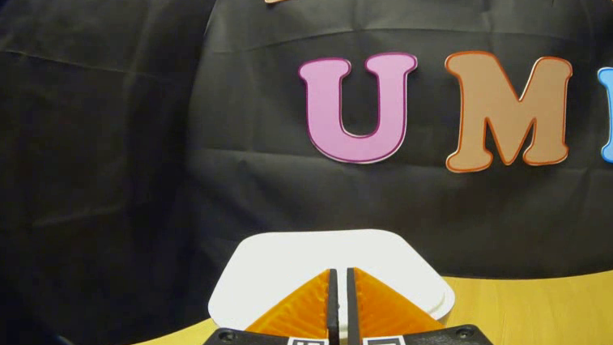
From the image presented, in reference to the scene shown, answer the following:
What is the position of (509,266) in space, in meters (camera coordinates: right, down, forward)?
(0.519, 0.308, 0.480)

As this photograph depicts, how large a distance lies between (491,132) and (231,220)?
79.1cm

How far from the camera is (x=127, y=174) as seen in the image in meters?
0.554

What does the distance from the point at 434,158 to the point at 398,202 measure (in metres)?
0.152

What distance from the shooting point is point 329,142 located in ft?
2.101

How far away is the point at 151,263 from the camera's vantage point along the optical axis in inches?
24.75

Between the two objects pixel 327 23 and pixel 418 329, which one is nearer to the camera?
pixel 418 329

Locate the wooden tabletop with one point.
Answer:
(554, 313)

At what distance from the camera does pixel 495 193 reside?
476mm

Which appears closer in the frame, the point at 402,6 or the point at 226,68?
the point at 402,6

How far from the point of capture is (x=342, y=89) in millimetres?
598

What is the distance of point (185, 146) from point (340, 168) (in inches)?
19.87

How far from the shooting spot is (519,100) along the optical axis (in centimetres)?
38.6

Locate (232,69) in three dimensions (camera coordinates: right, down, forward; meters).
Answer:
(-0.242, -0.357, 0.721)

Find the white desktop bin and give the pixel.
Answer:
(279, 265)

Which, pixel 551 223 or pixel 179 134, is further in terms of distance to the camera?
pixel 179 134

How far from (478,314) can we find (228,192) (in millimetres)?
766

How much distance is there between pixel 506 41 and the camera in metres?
0.366

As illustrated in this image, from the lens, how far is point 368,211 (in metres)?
0.633
